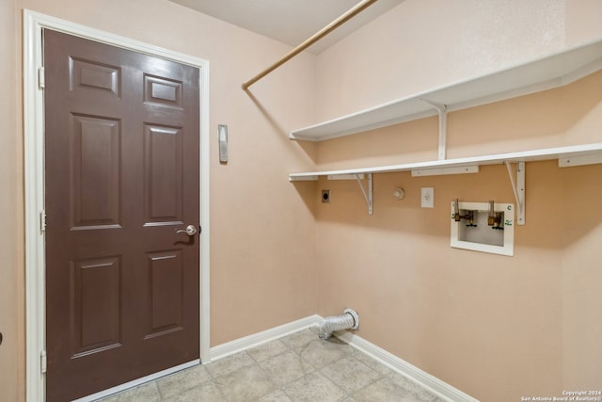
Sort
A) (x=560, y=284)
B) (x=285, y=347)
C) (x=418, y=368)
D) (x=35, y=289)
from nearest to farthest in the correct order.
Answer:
(x=560, y=284) → (x=35, y=289) → (x=418, y=368) → (x=285, y=347)

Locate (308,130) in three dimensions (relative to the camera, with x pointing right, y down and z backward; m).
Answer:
(0.07, -0.59, -2.33)

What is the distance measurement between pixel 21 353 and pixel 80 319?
283mm

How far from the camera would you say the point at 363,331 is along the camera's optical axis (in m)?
2.23

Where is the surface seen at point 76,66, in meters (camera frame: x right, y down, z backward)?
(-1.32, -0.79, -1.63)

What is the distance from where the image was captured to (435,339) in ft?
5.84

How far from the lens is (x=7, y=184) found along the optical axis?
4.62 ft

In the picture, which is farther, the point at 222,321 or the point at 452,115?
the point at 222,321

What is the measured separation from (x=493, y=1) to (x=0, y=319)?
117 inches

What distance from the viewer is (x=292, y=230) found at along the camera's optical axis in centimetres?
255

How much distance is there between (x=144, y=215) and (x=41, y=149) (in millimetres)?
634

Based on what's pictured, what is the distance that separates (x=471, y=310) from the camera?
5.26 ft

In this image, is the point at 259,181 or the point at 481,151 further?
the point at 259,181

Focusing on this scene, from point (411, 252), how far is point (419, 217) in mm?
254

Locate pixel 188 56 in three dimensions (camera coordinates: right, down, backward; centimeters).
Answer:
(-81, -103, -198)

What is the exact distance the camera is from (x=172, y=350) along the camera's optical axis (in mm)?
1965

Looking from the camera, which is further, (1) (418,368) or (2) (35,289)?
(1) (418,368)

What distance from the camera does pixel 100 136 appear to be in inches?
66.9

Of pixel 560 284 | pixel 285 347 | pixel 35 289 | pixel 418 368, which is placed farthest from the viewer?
pixel 285 347

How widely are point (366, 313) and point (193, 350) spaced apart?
1347 mm

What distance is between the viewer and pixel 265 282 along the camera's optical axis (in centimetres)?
241

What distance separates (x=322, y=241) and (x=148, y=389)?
5.56 feet

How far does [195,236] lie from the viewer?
2043 mm
